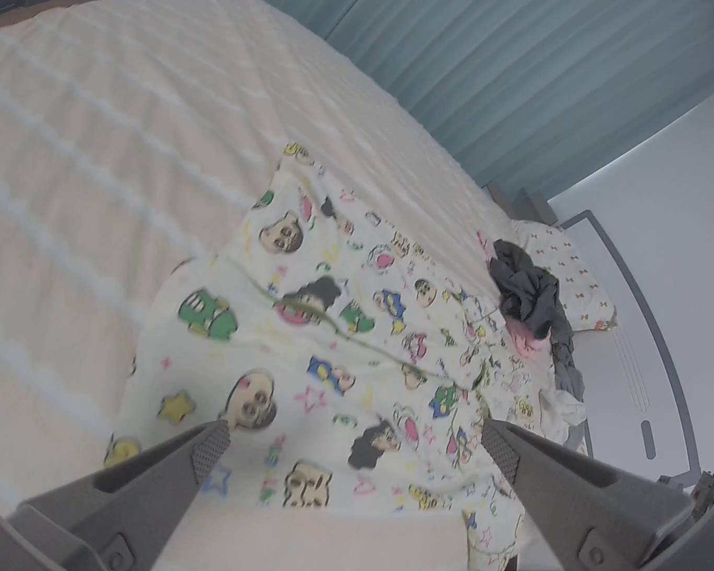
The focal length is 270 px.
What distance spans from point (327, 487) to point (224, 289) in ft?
0.610

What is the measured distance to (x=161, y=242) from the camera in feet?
0.644

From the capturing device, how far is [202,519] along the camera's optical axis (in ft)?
0.414

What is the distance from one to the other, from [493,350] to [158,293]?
0.540m

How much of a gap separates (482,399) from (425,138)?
0.996m

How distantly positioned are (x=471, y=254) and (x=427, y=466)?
1.844ft

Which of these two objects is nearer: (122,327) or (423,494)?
(122,327)

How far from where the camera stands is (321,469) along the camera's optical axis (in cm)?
19.3

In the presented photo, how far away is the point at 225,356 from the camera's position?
0.181m

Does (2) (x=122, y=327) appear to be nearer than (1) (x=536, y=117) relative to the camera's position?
Yes

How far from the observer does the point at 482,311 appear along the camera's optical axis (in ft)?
1.731

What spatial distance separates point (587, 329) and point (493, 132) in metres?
1.167

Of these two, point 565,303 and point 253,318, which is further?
point 565,303

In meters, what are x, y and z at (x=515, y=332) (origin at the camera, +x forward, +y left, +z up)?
(0.632, -0.407, -0.119)

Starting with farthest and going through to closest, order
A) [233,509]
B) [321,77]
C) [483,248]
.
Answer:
1. [483,248]
2. [321,77]
3. [233,509]

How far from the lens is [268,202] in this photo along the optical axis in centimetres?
27.6

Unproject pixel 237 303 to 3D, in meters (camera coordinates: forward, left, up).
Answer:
(0.209, 0.097, -0.015)

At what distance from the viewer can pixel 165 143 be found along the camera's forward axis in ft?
0.768

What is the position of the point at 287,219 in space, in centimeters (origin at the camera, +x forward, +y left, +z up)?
(27.4, 7.2, 6.9)

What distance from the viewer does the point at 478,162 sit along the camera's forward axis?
1509 millimetres

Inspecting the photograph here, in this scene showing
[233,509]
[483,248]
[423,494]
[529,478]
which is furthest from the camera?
[483,248]

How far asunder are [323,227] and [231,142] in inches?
6.38

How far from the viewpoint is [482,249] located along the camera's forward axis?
2.558 ft
